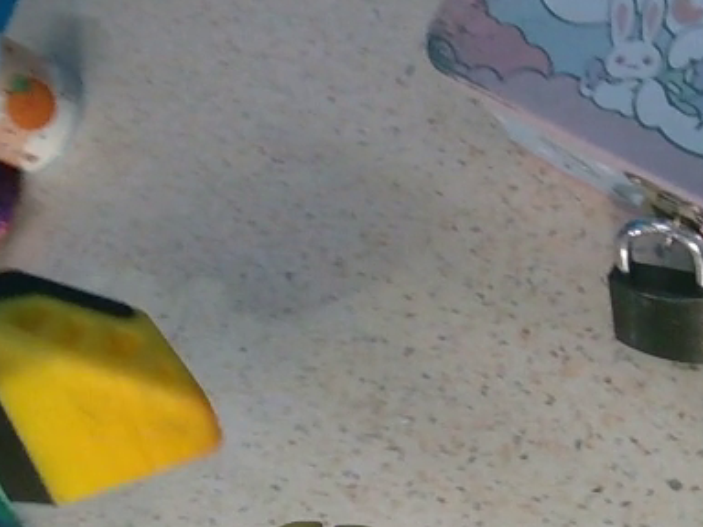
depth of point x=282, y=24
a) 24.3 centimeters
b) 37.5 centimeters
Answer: b)
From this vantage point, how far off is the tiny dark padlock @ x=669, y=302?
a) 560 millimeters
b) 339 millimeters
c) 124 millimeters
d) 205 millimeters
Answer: d)
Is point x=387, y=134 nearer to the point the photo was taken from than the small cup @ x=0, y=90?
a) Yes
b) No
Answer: a)
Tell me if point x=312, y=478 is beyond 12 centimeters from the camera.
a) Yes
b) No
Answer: a)
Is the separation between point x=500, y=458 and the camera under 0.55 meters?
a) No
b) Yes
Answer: b)
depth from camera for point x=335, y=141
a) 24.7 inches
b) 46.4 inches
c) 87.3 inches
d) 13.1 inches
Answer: d)
